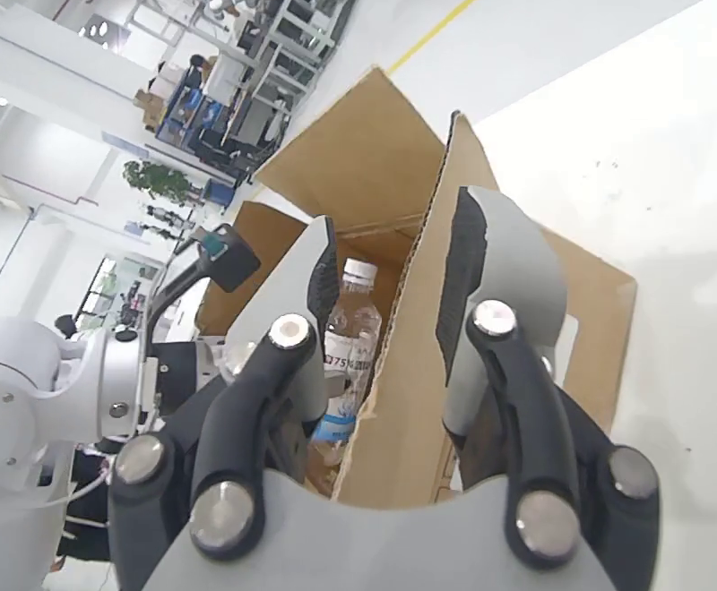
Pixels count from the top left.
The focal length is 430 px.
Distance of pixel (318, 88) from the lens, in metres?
about 4.81 m
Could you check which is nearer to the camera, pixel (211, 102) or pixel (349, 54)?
pixel (349, 54)
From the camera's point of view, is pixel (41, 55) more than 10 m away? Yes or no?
no
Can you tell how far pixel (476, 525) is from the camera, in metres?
about 0.06 m
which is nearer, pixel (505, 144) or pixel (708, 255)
pixel (708, 255)
